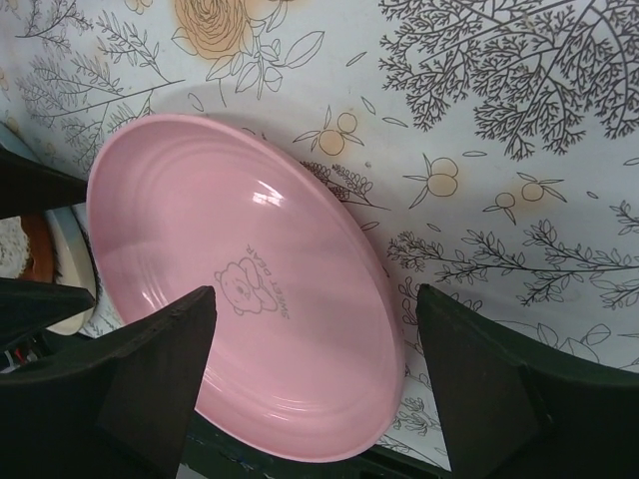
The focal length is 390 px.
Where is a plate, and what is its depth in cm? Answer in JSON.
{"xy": [196, 204], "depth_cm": 20.9}
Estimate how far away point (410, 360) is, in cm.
18.9
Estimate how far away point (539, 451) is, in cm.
6.7
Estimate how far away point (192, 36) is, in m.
0.173
